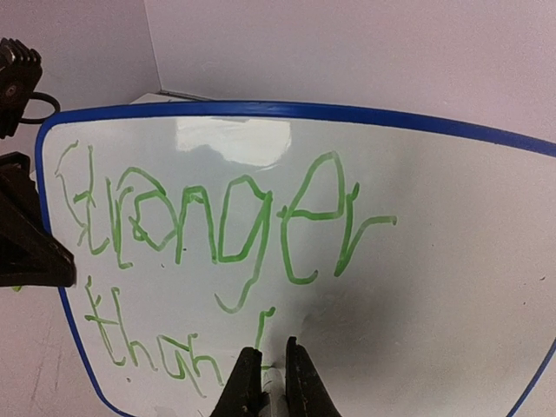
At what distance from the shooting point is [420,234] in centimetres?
10.7

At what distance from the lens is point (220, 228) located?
11.8 cm

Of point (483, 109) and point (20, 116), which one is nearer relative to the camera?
point (20, 116)

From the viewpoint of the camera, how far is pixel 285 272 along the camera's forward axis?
0.391 feet

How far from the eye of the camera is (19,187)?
0.14 m

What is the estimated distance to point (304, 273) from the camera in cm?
11.8

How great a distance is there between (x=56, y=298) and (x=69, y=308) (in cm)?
16.7

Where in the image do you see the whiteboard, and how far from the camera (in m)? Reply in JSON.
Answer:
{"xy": [434, 261], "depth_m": 0.109}

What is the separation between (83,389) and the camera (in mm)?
199

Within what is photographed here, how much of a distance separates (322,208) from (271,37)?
445mm

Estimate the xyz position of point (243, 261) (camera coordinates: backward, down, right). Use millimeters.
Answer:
(-120, 21, -11)

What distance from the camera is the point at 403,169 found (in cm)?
10.2

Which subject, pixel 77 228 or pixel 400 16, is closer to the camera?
pixel 77 228

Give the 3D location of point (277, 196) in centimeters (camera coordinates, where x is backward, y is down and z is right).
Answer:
(-11.1, -0.5, 0.2)

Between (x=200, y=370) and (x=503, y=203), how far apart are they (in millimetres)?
167

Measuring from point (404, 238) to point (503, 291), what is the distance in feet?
0.21

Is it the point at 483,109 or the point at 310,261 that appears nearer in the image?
the point at 310,261

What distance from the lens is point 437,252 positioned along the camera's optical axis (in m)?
0.11
